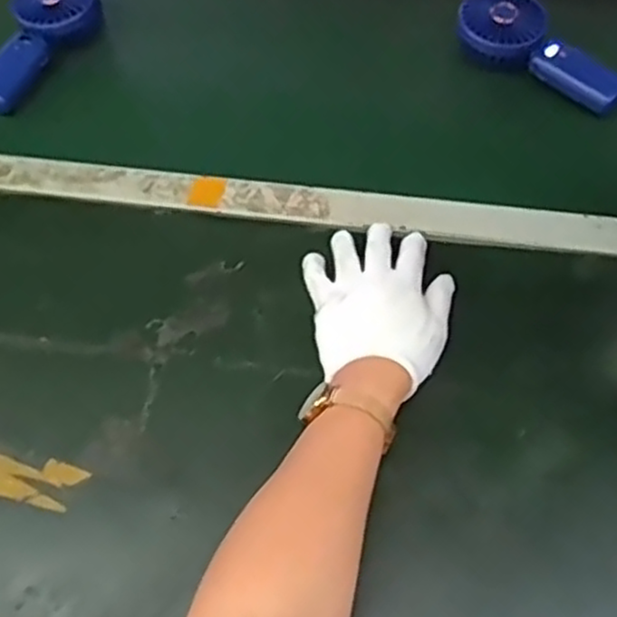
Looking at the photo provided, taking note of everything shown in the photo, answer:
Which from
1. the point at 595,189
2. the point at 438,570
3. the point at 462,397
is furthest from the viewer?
the point at 595,189

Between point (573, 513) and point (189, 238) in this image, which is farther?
point (189, 238)

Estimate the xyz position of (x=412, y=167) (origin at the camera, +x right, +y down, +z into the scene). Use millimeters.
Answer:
(110, -149, 761)

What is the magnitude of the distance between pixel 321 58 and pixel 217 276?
0.314 meters

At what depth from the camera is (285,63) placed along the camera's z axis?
77.8 cm

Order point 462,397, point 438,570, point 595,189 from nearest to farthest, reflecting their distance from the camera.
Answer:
point 438,570 → point 462,397 → point 595,189

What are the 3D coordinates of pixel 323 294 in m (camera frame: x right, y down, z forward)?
(0.012, -0.011, 0.571)

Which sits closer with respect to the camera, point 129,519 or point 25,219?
point 129,519

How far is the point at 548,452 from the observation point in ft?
1.685

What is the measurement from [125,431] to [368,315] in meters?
0.199

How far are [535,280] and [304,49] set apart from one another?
1.233 feet

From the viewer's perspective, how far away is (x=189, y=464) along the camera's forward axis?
0.523m

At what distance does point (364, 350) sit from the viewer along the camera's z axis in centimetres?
51.9

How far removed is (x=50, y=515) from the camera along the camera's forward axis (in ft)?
1.663

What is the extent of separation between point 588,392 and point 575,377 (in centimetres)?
1.5

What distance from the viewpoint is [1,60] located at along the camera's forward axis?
2.398ft

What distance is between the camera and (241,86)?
78.3cm

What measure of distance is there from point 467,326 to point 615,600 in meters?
0.215

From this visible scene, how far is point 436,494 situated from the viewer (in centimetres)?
49.5

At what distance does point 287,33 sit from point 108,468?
19.88 inches

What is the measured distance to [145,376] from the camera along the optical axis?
0.562 meters

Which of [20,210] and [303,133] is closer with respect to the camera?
[20,210]

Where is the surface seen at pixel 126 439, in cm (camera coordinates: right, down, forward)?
(-13.3, 9.6, 53.4)
